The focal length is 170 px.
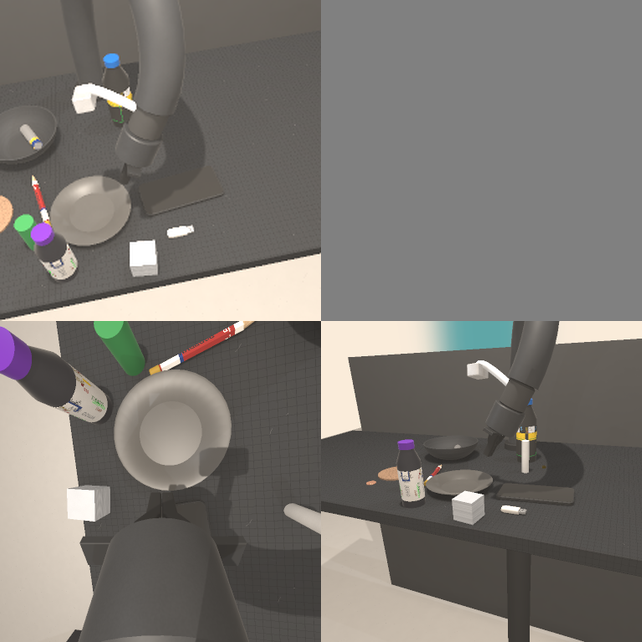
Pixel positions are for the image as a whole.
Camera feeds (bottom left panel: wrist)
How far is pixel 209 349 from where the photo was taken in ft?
0.686

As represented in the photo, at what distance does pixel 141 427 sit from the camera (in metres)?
0.231

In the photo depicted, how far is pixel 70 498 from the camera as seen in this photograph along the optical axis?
0.725 ft

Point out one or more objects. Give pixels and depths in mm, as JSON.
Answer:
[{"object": "bottle", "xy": [45, 376], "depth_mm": 140}, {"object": "block", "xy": [87, 502], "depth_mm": 216}, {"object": "plate", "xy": [172, 430], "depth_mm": 223}, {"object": "pencil", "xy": [202, 346], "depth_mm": 201}]

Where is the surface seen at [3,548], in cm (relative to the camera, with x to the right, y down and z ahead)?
(-145.6, 62.1, 152.0)

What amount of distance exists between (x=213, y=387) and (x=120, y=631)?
0.746ft

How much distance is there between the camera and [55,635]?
4.912 ft

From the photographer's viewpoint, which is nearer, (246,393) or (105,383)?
(246,393)

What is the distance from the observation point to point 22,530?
1456mm

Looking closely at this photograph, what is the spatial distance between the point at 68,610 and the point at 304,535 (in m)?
1.892

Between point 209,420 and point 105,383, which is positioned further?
point 105,383

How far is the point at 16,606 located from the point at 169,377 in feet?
7.665

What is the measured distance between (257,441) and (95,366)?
247 mm

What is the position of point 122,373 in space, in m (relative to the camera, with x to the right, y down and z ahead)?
(-0.054, -0.152, 0.233)

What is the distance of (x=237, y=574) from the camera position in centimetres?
22.9

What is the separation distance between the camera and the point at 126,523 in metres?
0.254

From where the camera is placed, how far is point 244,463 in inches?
8.43
